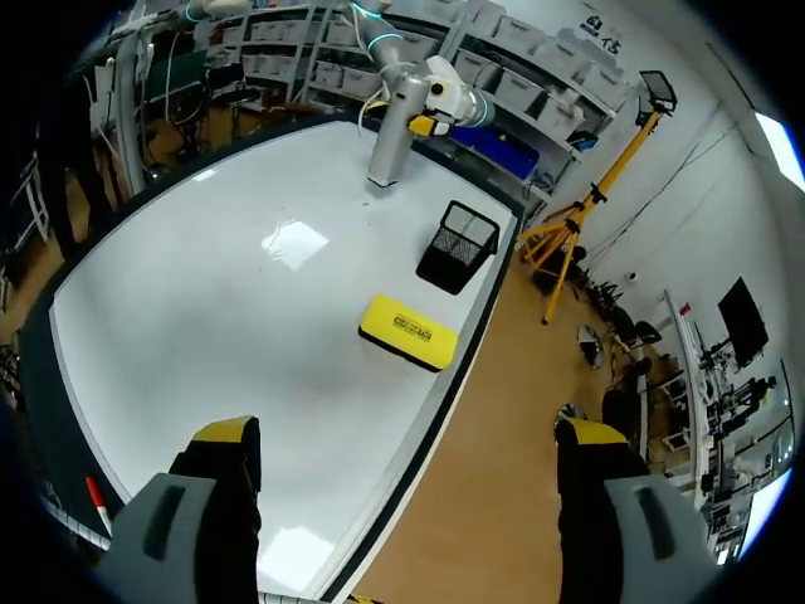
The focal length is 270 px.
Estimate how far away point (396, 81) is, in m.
0.259
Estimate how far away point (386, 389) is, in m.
0.277
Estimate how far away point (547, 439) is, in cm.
117.7
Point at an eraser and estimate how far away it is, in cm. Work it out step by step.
Pixel: (406, 334)
Edge pixels: (366, 312), (453, 355)
Size in pixels = sqrt((453 - 366)**2 + (355 - 312)**2) = 97 px
Real size ~ 10.8 cm
Depth = focal length * real size / size in pixels = 270 * 10.8 / 97 = 30.1 cm
